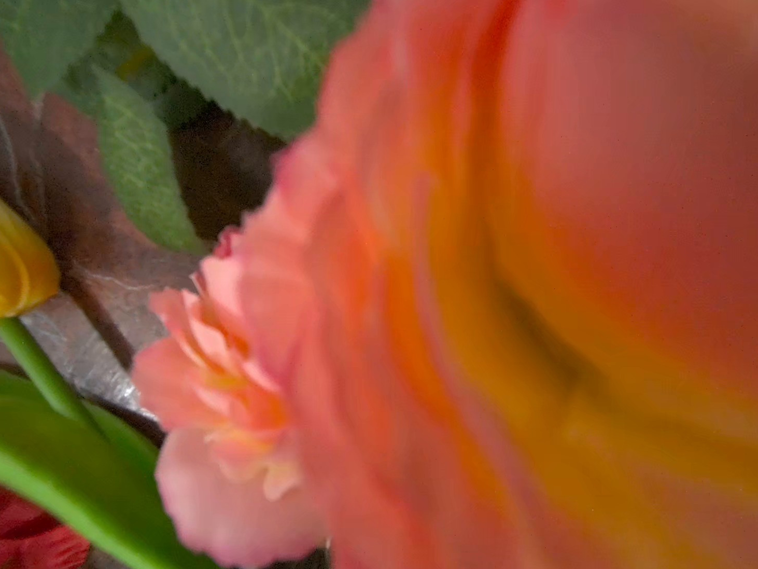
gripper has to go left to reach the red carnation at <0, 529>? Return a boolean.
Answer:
true
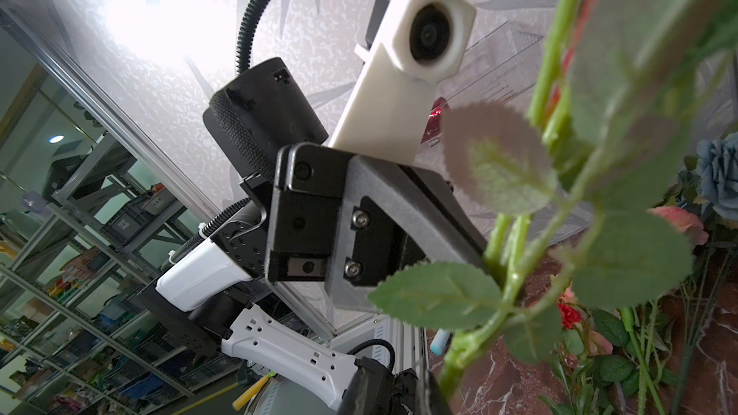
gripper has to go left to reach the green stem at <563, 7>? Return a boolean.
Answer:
false
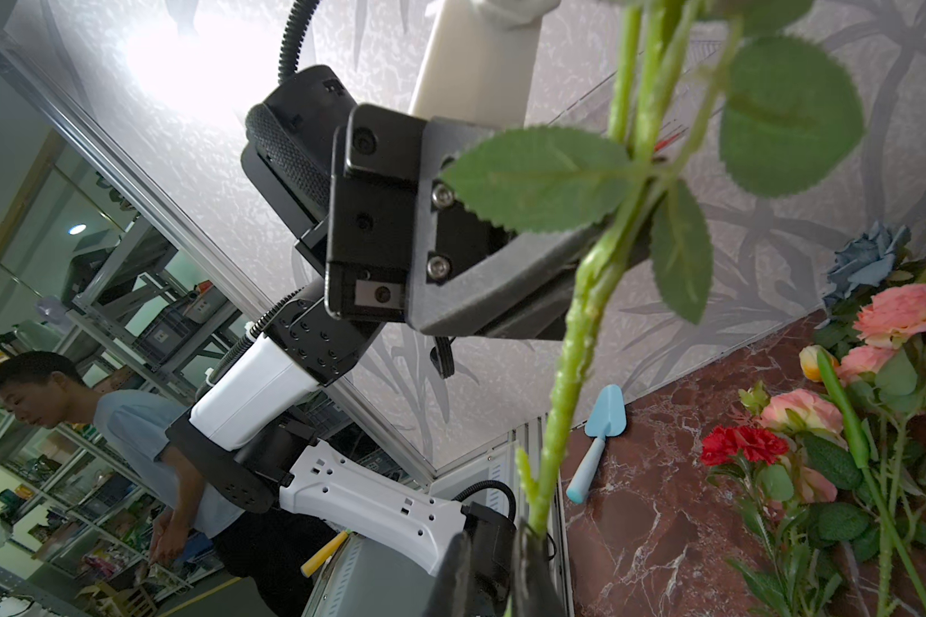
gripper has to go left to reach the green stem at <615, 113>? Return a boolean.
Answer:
false
